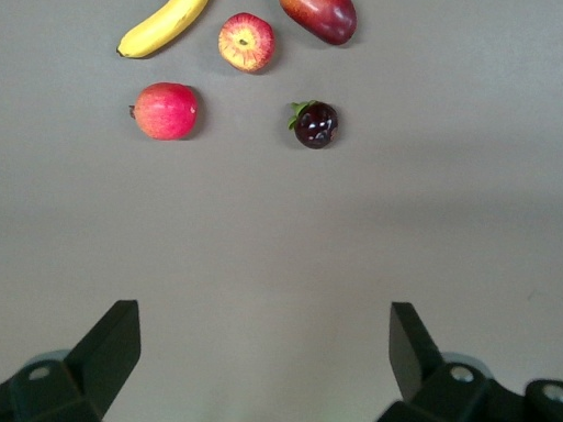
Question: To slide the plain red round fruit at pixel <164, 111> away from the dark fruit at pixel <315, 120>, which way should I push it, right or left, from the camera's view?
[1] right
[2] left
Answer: [2]

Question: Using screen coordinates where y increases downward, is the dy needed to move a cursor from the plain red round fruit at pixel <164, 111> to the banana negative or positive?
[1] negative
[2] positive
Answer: [1]

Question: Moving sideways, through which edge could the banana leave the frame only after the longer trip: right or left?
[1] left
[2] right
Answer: [2]

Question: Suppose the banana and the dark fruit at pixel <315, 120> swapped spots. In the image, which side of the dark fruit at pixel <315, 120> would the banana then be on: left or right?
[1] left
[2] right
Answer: [2]

